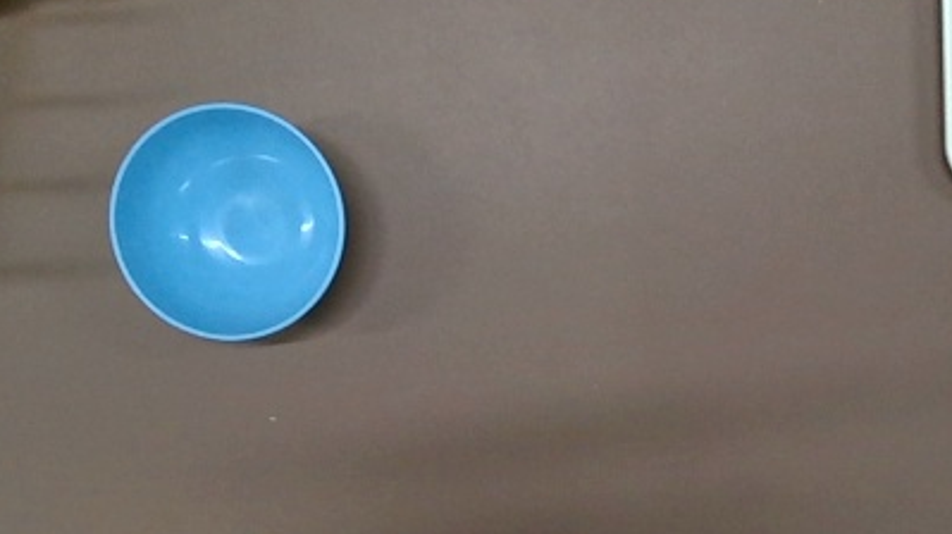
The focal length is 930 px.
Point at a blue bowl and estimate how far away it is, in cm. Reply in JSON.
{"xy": [225, 199], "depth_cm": 55.8}
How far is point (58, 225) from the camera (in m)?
0.57
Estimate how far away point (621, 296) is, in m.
0.58
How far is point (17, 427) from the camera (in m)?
0.59
